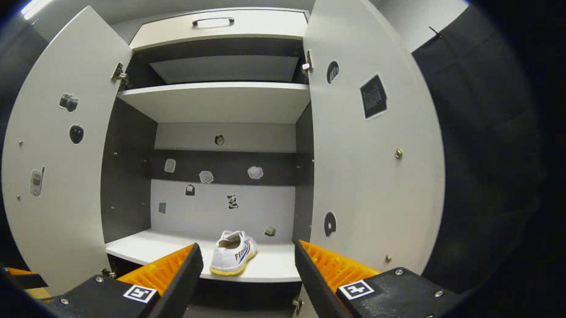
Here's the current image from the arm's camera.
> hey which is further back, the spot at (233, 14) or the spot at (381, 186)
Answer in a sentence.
Looking at the spot at (233, 14) and the spot at (381, 186), the one further back is the spot at (233, 14).
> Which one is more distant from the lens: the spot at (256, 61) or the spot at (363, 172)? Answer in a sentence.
In this photo, of the spot at (256, 61) and the spot at (363, 172), the more distant one is the spot at (256, 61).
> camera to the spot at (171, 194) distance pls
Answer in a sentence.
The estimated depth of the spot at (171, 194) from the camera is 575 mm.
